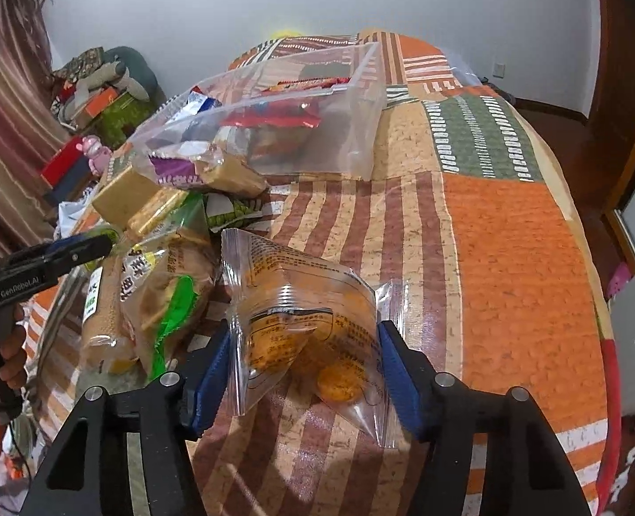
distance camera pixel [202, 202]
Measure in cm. 15.5 cm
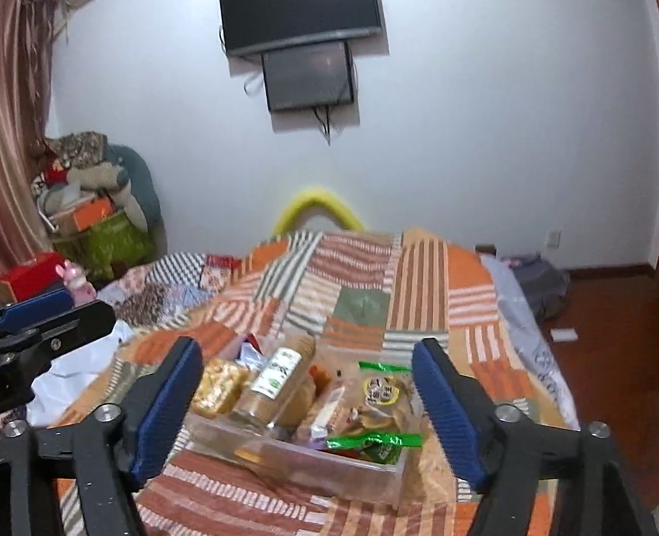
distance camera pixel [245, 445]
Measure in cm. 30.6 cm
